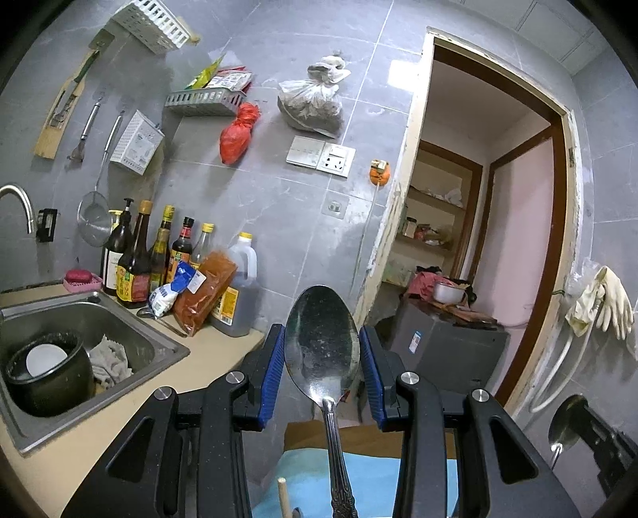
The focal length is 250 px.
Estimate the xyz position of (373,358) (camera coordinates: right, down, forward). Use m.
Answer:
(0.022, 0.037, 0.094)

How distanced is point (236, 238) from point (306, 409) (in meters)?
0.537

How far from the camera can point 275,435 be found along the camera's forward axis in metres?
0.668

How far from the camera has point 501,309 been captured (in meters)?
1.114

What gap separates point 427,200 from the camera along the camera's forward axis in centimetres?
182.9

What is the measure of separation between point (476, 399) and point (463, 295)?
4.616ft

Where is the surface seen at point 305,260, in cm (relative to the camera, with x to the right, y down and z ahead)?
(-3.8, -2.1, 62.4)

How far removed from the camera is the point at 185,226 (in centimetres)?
60.2

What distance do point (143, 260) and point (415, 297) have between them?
1530 millimetres

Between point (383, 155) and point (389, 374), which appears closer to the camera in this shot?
point (389, 374)

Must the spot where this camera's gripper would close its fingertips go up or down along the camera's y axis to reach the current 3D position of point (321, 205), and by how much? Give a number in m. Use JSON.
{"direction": "up", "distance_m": 0.197}

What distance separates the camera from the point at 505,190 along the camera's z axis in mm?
1290

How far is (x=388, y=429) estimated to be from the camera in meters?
0.066

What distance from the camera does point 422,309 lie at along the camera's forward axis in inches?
44.76

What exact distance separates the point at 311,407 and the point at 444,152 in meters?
1.999

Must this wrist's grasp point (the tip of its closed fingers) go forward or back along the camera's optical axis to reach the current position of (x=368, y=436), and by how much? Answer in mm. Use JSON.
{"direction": "forward", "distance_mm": 183}

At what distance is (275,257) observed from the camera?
2.070 feet

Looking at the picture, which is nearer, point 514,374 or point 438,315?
point 514,374

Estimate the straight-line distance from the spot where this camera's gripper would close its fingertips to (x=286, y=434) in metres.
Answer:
0.316

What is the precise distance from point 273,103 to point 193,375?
2.389 ft

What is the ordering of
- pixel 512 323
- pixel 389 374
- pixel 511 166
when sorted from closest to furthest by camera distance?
pixel 389 374 → pixel 512 323 → pixel 511 166

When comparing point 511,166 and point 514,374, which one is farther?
point 511,166

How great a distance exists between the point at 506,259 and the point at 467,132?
3.918ft

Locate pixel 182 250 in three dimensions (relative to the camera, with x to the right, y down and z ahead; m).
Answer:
(-0.382, -0.051, 0.600)

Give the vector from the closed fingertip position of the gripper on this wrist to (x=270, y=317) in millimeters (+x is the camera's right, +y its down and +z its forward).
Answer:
(-133, 96, 513)

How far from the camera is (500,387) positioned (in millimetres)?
700

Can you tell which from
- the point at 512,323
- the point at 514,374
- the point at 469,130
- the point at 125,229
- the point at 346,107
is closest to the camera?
the point at 125,229
